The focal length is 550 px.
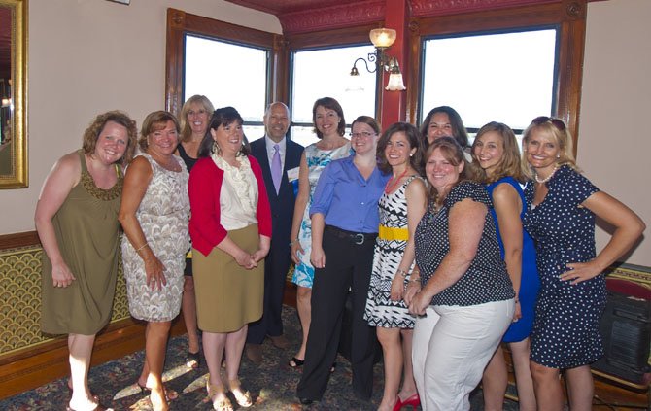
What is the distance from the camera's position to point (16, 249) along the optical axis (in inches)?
132

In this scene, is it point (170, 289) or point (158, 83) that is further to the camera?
point (158, 83)

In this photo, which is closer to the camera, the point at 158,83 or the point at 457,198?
the point at 457,198

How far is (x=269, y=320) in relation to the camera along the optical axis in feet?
13.5

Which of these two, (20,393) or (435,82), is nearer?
(20,393)

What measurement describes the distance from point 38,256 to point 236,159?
1.49m

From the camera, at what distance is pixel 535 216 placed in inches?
98.0

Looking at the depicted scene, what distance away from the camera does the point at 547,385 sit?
2465 millimetres

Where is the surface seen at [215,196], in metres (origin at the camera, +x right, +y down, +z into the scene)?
(-0.58, -0.05, 2.89)

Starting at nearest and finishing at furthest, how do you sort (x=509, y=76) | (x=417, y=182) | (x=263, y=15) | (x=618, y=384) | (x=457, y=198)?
(x=457, y=198) → (x=417, y=182) → (x=618, y=384) → (x=509, y=76) → (x=263, y=15)

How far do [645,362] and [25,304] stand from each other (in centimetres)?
361

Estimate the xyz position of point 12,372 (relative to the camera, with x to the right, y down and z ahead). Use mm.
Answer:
(-1902, 1014, 3365)

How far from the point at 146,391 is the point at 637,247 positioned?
10.5ft

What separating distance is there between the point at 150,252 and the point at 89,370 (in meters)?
1.42

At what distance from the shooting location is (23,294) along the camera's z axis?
3396 millimetres

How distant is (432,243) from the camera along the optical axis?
2309 millimetres

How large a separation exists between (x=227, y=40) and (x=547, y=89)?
2.62 m

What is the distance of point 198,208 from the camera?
9.41ft

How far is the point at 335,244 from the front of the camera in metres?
3.04

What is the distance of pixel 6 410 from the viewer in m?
3.18

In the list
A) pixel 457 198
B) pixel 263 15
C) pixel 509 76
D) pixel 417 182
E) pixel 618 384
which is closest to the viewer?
pixel 457 198

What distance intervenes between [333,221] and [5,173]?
79.2 inches

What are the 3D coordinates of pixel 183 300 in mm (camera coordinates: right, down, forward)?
(-977, 654, 3807)
